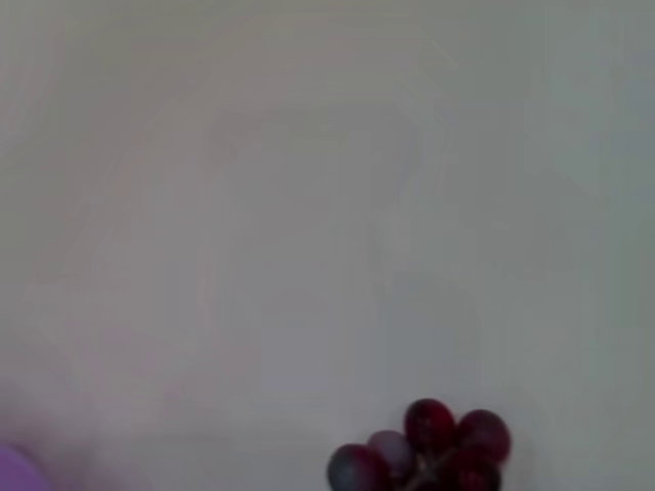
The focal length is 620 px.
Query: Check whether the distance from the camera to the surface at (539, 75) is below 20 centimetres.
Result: No.
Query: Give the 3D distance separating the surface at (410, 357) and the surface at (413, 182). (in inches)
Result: Approximately 3.6 inches.
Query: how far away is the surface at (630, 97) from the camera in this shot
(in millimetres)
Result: Approximately 333 millimetres.
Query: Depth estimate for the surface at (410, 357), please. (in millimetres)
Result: Approximately 268 millimetres.
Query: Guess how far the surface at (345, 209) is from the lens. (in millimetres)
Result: Approximately 306 millimetres.
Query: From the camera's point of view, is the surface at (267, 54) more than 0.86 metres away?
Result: No.
